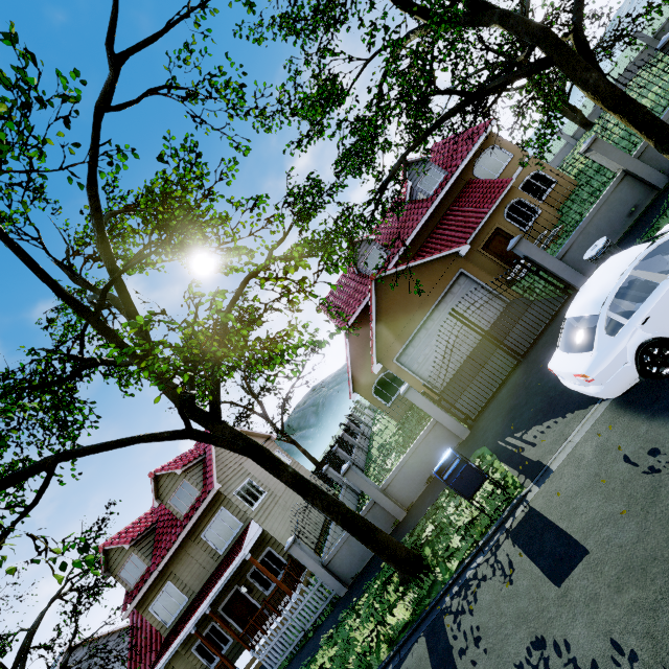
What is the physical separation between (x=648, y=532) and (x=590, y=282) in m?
4.41

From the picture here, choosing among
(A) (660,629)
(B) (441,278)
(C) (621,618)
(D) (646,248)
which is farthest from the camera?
(B) (441,278)

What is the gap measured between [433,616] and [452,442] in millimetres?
5001

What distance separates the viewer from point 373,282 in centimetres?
1530

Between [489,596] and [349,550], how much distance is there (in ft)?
21.8

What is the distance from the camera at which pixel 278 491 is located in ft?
65.1

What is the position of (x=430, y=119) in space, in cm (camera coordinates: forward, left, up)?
(1163, -333, 747)

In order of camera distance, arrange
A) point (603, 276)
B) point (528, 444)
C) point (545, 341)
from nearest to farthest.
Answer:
1. point (603, 276)
2. point (528, 444)
3. point (545, 341)

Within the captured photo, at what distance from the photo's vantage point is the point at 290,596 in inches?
565

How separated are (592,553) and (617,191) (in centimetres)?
1064

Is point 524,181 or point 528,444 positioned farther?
point 524,181

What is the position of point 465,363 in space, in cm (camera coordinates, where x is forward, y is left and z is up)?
(1469, -576, -126)

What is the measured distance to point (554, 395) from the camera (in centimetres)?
787

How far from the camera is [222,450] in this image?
1995 centimetres

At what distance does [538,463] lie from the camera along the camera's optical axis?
689 cm

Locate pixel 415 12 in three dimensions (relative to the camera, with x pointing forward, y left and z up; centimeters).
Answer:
(950, -230, 916)

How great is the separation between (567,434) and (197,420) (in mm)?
8573

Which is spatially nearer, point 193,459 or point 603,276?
point 603,276

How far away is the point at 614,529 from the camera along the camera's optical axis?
180 inches

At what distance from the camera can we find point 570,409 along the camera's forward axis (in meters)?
7.10

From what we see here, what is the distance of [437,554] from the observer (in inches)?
313

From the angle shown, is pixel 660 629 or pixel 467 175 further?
pixel 467 175

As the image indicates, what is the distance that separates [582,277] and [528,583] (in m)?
8.88
